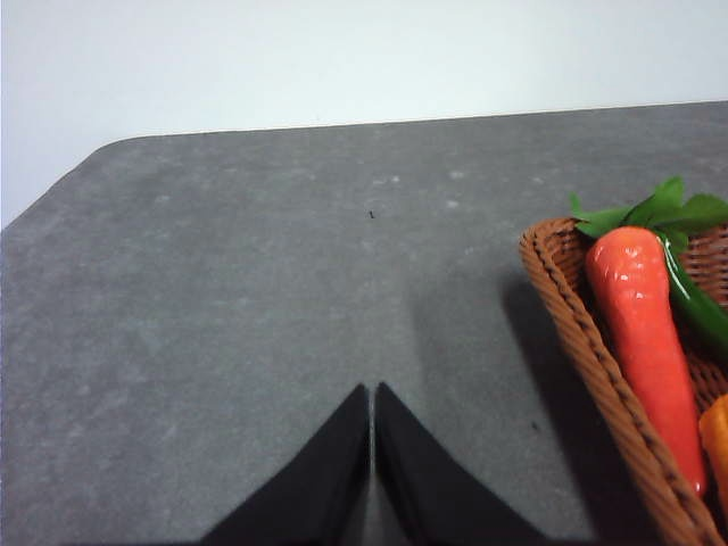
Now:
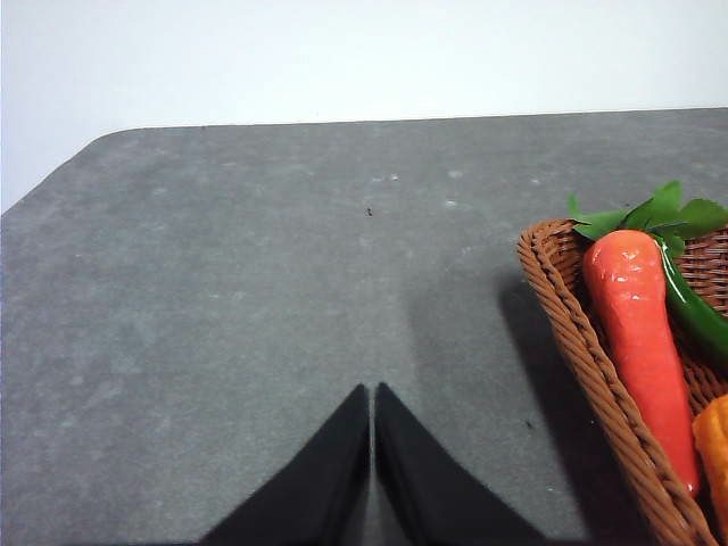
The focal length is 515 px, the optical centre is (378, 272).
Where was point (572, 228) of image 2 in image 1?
[574, 226]
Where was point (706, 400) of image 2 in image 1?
[713, 398]
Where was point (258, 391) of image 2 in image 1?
[264, 397]
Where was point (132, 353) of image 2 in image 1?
[138, 361]
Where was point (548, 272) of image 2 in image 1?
[551, 271]
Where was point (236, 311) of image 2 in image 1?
[240, 317]
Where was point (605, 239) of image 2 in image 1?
[607, 237]
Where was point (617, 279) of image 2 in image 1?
[620, 277]
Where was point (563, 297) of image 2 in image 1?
[566, 296]
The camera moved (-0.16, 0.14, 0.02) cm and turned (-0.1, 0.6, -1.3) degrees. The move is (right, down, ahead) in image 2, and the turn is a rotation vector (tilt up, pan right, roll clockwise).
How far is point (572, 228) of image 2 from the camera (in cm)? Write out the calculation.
In image 1: (574, 226)
Lens distortion: small
With the camera's turn undone = (574, 226) rotated by (0.1, -0.6, 1.3) degrees = (569, 230)
Parallax in x = 569 - 572 = -3 px, too small to triangulate
Depth ≈ 31.3 cm
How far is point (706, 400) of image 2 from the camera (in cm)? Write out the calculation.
In image 1: (713, 398)
Lens distortion: small
With the camera's turn undone = (713, 398) rotated by (0.1, -0.6, 1.3) degrees = (702, 404)
Parallax in x = 702 - 706 = -4 px, too small to triangulate
Depth ≈ 26.5 cm
